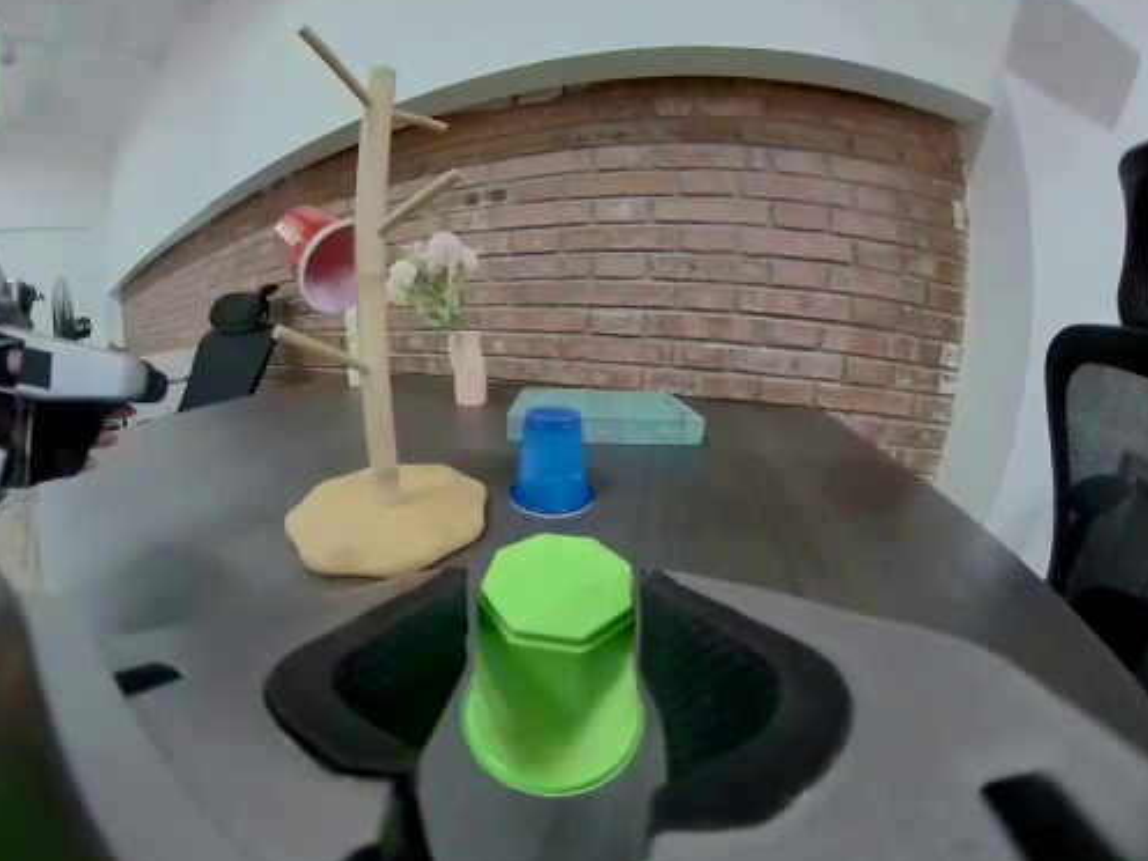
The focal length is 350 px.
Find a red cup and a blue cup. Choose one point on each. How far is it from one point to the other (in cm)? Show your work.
Red cup: at (315, 241), depth: about 19.5 cm
Blue cup: at (552, 484), depth: about 27.0 cm
Gap across the image: about 23.4 cm
Depth gap = 27.0 - 19.5 = 7.5 cm
Straight-line distance = sqrt(gap across the image^2 + depth gap^2) = sqrt(23.4^2 + 7.5^2) = 24.6 cm
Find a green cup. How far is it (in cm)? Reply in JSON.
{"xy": [552, 714], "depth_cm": 8.7}
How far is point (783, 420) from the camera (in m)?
0.537
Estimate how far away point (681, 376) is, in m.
0.695
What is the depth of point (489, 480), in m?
0.330
